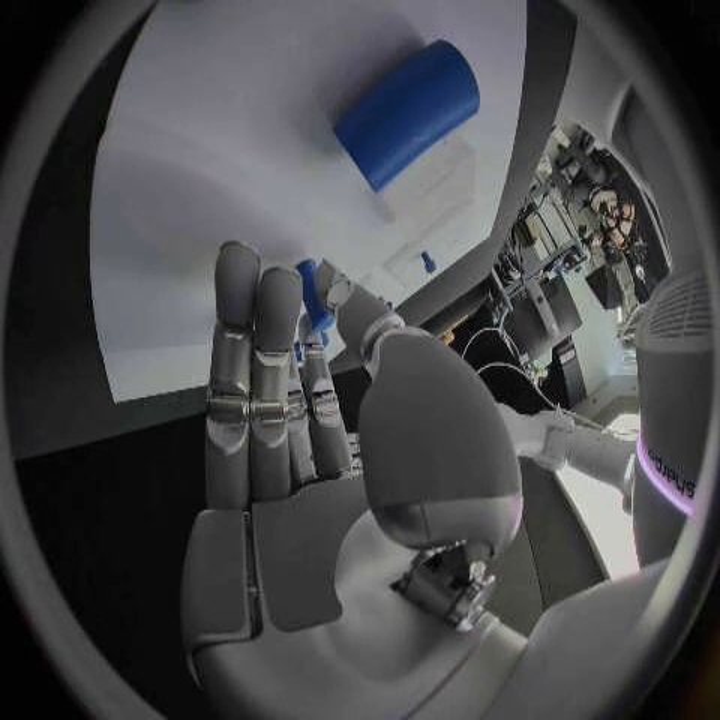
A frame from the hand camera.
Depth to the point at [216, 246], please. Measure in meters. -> The camera is separated from the point at [216, 246] by 0.087 meters.
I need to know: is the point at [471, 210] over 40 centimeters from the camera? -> No
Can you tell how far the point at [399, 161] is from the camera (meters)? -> Seen from the camera, the point at [399, 161] lies at a depth of 0.066 meters.
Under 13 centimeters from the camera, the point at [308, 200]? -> Yes
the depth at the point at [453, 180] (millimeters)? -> Measured from the camera, the point at [453, 180] is 136 millimeters away.
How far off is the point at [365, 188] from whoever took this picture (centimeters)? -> The point at [365, 188] appears at a camera distance of 10.9 centimeters.
